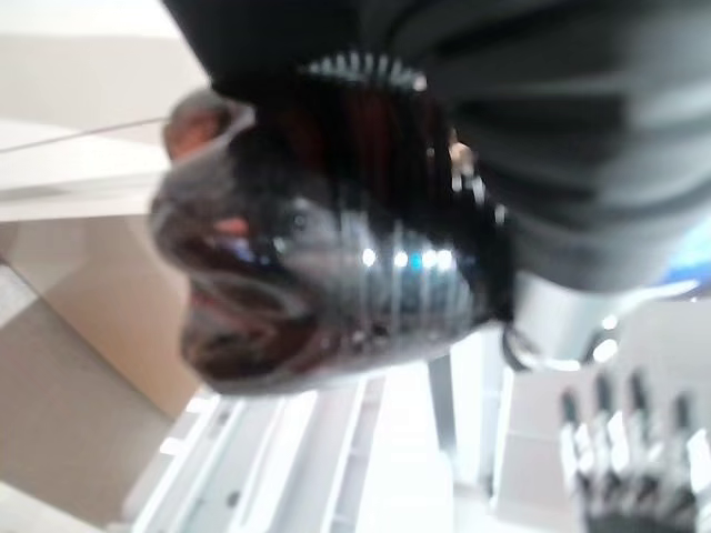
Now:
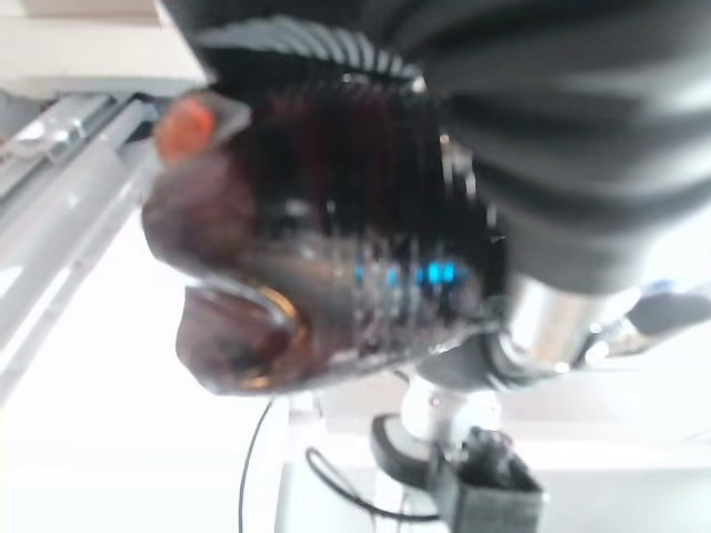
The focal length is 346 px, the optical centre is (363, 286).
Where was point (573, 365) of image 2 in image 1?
on the gripper
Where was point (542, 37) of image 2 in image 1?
on the gripper
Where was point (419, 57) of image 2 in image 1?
on the gripper
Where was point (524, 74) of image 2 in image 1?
on the gripper
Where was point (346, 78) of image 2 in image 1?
moved
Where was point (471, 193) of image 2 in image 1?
moved
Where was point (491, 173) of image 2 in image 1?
on the gripper
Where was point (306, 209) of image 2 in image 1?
moved
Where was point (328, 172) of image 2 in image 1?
moved
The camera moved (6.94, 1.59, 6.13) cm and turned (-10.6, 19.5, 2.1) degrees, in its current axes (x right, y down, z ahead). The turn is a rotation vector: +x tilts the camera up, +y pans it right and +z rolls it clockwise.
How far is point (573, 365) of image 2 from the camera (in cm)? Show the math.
Same point in image 1: it moves with the camera, so can't triangulate
Depth by eye: about 9.8 cm
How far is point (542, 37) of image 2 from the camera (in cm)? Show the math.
Same point in image 1: it moves with the camera, so can't triangulate
Depth by eye: about 4.2 cm
